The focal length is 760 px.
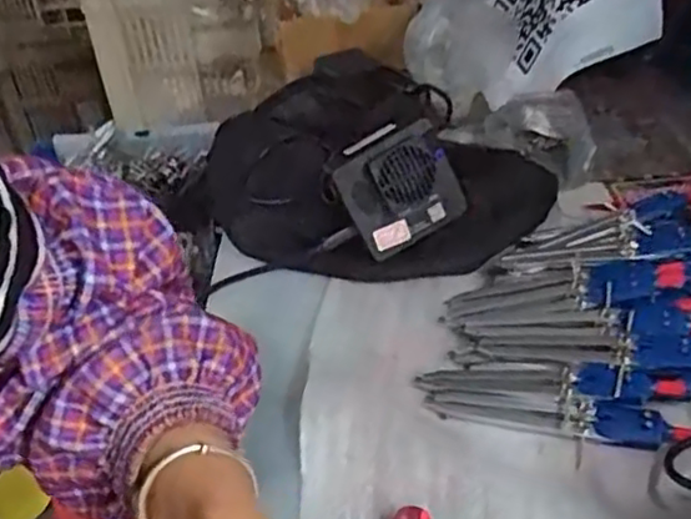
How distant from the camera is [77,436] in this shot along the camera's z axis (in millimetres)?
337

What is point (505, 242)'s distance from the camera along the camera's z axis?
57.4 centimetres

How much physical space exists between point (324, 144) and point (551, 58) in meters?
0.31

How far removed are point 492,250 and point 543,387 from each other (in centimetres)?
15.6

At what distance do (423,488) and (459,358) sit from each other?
10.8 centimetres

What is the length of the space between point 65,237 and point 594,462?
293mm

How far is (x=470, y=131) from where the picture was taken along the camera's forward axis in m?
0.72

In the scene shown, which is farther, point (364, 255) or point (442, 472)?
point (364, 255)

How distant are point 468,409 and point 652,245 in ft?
0.62

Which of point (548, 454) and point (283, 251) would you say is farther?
point (283, 251)

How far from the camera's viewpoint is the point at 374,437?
0.42 m

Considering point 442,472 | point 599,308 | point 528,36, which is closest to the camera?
point 442,472

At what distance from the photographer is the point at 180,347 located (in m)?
0.34

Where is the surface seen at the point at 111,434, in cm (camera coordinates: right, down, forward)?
(-10.2, 7.8, 33.3)

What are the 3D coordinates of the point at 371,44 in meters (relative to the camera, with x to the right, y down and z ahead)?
(0.028, -0.219, 0.825)

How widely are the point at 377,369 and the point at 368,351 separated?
0.062ft

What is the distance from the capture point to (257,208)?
57.2 cm

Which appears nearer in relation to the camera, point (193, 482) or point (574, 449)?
point (193, 482)

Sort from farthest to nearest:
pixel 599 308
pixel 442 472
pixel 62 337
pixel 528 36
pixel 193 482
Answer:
pixel 528 36
pixel 599 308
pixel 442 472
pixel 62 337
pixel 193 482

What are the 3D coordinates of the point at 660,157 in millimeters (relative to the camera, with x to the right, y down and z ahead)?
(277, -87, 672)

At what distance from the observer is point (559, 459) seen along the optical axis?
0.41 meters

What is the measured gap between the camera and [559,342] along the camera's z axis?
45.4cm

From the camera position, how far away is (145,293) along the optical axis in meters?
0.37
